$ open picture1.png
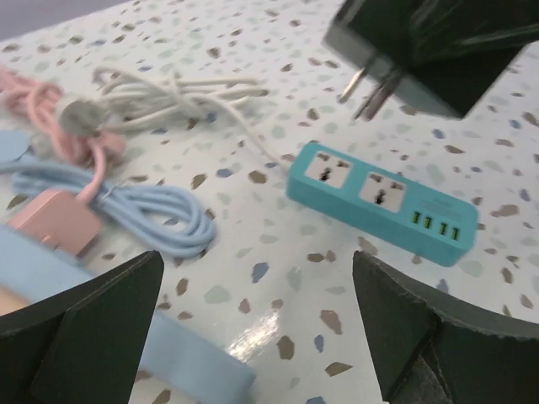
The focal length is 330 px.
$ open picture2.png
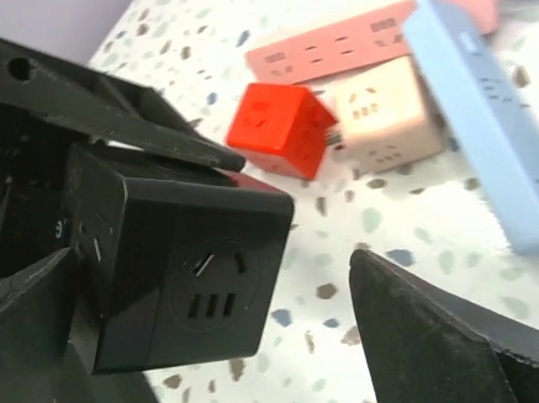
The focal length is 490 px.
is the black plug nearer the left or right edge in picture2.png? left
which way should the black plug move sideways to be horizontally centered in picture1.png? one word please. left
